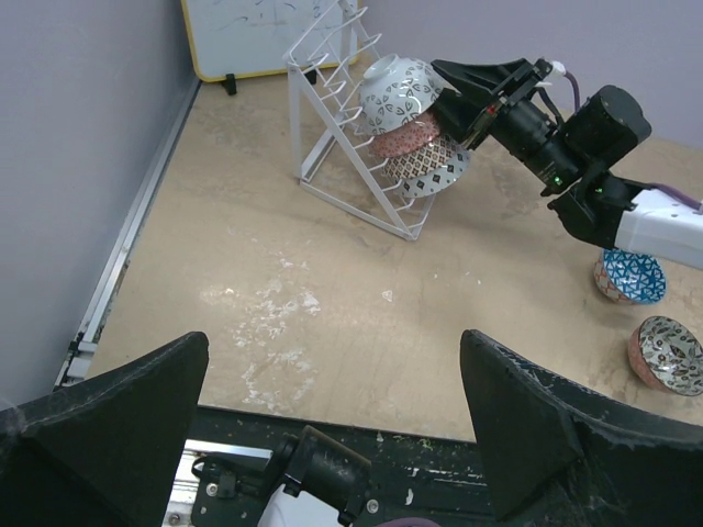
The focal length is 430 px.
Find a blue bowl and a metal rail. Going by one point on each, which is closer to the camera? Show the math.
Blue bowl: pixel (631, 275), depth: about 69.1 cm
Metal rail: pixel (121, 253), depth: about 55.3 cm
Compare the depths: 55.3 < 69.1
Closer to the camera: metal rail
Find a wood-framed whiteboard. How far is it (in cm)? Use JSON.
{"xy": [253, 33], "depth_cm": 66.7}
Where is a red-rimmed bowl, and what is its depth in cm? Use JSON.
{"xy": [667, 354], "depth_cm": 62.6}
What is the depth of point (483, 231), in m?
0.70
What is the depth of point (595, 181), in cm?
47.1
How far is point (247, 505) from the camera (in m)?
0.44
